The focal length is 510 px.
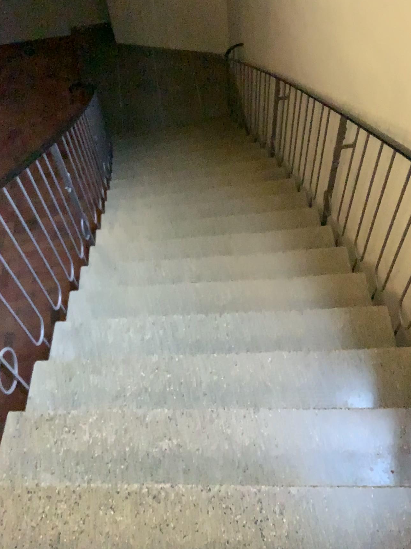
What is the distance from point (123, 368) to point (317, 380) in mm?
823

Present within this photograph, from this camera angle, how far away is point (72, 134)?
3480 mm

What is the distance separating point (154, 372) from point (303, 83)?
273 cm

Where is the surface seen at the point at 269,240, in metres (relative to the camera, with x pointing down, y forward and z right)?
(-0.22, 3.37, 0.42)

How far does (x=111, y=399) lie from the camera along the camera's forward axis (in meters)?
2.06

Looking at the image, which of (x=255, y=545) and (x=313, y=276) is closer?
(x=255, y=545)

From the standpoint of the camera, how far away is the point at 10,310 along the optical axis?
2.04 metres

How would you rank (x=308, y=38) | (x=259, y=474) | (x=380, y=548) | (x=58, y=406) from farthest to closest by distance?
(x=308, y=38) > (x=58, y=406) > (x=259, y=474) > (x=380, y=548)

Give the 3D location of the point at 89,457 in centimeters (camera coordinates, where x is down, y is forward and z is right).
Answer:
(63, 177, -40)

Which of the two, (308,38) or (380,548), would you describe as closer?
(380,548)

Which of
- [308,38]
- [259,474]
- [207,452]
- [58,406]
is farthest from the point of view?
[308,38]

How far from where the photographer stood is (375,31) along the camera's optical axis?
2.50m

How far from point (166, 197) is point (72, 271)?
149 centimetres

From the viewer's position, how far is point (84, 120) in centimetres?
384

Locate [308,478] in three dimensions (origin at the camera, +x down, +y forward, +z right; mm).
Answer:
(650, 1638, 327)

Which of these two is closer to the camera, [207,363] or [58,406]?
[58,406]

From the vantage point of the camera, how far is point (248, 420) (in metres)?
1.90

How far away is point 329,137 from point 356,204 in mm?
644

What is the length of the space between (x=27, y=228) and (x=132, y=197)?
2094mm

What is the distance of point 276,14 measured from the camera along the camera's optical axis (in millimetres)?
4440

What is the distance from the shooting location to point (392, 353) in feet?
7.13

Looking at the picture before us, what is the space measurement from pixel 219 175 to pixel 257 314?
243 centimetres

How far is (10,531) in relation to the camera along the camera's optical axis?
1.54 m
